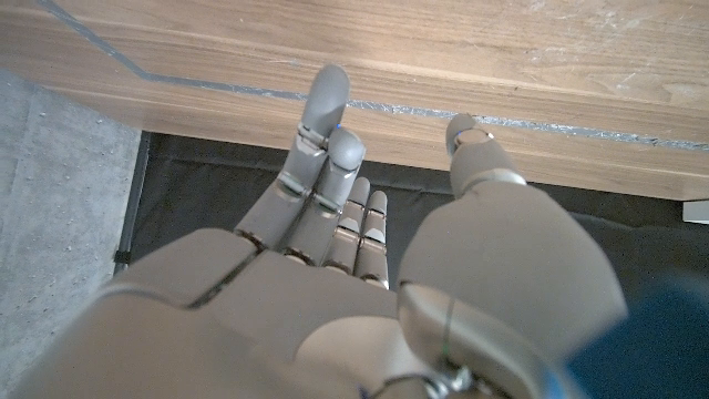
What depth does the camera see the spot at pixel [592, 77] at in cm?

22.2 centimetres

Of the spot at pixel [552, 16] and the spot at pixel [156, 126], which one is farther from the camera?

The spot at pixel [156, 126]

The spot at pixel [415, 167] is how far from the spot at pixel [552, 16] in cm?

40.1 centimetres

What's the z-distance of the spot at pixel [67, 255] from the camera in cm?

46.0 centimetres

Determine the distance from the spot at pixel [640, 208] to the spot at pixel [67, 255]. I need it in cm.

122.5 centimetres

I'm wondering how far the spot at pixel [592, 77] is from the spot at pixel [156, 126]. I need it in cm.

68.6 centimetres

